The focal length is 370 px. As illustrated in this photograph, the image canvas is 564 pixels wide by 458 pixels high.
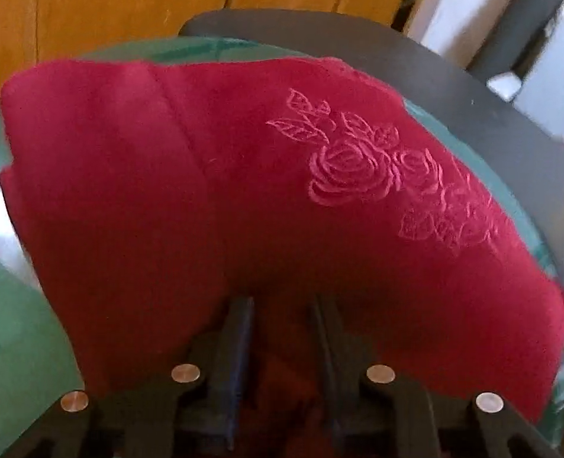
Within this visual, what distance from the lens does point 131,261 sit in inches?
4.11

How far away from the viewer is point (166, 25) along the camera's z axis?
57.3 cm

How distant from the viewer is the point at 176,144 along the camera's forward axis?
0.12 meters

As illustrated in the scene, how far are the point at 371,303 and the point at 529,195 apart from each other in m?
0.37

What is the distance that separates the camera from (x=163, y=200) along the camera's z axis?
0.371ft

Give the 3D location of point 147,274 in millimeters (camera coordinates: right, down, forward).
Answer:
(-41, 14, 105)

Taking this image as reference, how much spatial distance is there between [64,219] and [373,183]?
10.4 cm

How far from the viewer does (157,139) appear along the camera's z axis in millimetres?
121

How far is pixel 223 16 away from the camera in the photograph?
0.45 metres

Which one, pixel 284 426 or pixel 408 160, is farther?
pixel 408 160

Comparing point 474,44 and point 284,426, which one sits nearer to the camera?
point 284,426

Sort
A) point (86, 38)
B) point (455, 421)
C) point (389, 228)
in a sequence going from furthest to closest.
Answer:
point (86, 38) > point (389, 228) > point (455, 421)

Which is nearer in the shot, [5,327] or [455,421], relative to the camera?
[455,421]

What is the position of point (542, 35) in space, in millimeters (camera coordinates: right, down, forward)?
(905, -650, 885)

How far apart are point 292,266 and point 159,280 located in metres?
0.04

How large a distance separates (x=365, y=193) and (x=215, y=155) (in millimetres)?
54

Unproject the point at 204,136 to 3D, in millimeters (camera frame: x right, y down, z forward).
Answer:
(-28, -34, 128)

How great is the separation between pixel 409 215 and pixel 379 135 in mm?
37

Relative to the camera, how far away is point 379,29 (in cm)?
65.4

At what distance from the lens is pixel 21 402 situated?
0.11 metres

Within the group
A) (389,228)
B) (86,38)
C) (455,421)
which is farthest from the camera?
(86,38)

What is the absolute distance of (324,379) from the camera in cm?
7.9

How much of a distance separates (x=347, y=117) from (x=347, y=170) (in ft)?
0.10
